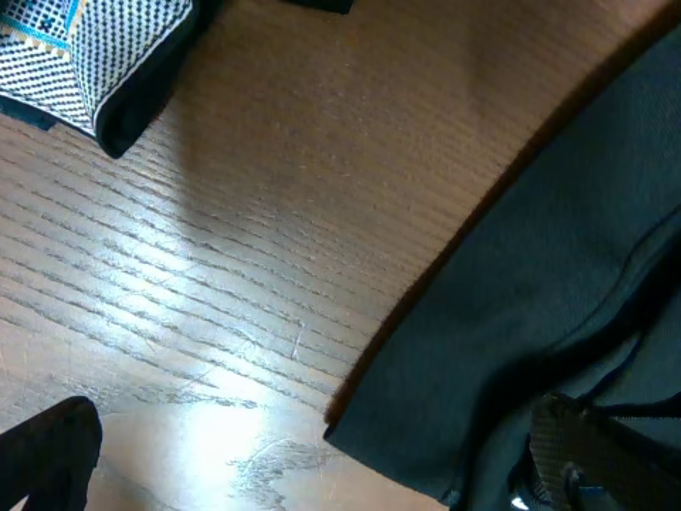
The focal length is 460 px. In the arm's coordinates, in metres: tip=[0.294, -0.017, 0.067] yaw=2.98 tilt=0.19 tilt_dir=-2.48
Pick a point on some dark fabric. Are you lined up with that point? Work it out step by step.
Dark fabric: pixel (595, 298)
Where the gripper would land: (286, 280)
Gap right in the image ≈ 0.120 m
Gap up in the image ≈ -0.009 m
Image right, in the arm's axes = (cos(yaw), sin(yaw)) = (cos(2.98), sin(2.98)) = (-0.987, 0.161)
Image up, in the arm's axes = (-sin(yaw), cos(yaw)) = (-0.161, -0.987)
Move = gap right × image right + gap up × image up = 0.120 × (-0.987, 0.161) + (-0.009) × (-0.161, -0.987) = (-0.117, 0.028) m
New position = tip + move = (0.294, -0.017) + (-0.117, 0.028) = (0.177, 0.011) m
Distance to move = √((-0.117)² + 0.028²) = 0.120 m
Lined up (within 0.02 m)? 0.120 ≥ 0.02, so no
